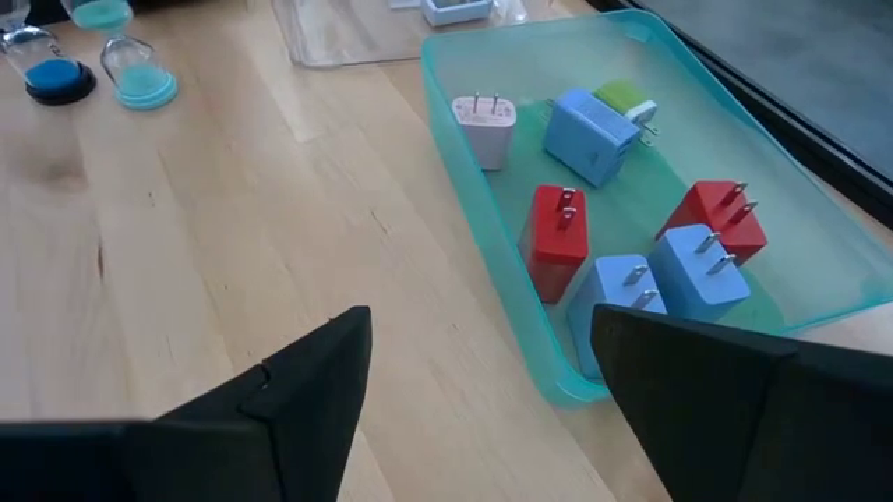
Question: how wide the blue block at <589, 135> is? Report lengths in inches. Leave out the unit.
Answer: 2.3

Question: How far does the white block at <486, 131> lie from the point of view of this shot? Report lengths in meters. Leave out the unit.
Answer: 0.303

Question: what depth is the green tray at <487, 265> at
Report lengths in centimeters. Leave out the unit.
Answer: 29.3

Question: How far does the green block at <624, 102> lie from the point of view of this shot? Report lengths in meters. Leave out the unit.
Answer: 0.335

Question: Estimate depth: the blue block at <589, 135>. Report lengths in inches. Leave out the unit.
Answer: 12.0

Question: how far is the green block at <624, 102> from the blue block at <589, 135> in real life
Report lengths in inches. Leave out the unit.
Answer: 2.2

